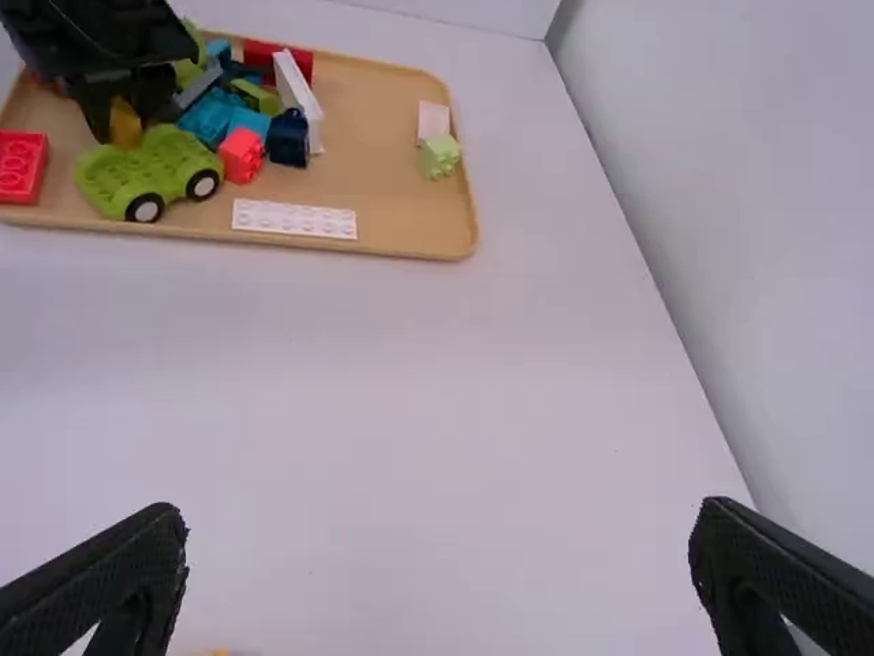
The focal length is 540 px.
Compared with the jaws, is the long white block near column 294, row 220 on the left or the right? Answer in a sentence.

With respect to the fingers, the long white block near column 294, row 220 is located on the left.

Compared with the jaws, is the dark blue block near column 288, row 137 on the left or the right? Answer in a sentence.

With respect to the fingers, the dark blue block near column 288, row 137 is located on the left.

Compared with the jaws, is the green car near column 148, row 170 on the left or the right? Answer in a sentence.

With respect to the fingers, the green car near column 148, row 170 is located on the left.

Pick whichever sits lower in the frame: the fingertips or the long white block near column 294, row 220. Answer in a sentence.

In the frame, the fingertips appear lower than the long white block near column 294, row 220.

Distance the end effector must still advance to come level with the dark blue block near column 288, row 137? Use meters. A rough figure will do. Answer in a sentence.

The approach depth from the fingertips to the dark blue block near column 288, row 137 is about 0.40 m.

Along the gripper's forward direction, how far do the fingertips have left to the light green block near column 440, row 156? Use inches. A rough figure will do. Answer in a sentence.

Along the tool axis, the light green block near column 440, row 156 sits beyond the tool tip by 18 in.

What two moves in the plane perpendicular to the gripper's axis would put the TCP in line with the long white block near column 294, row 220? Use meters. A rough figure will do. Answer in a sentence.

The sideways and vertical offset from the gripper's axis to the long white block near column 294, row 220 is 0.12 m left and 0.03 m down.

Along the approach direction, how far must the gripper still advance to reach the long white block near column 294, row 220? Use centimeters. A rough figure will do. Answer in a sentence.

The remaining forward travel before the fingers are even with the long white block near column 294, row 220 is 35 cm.

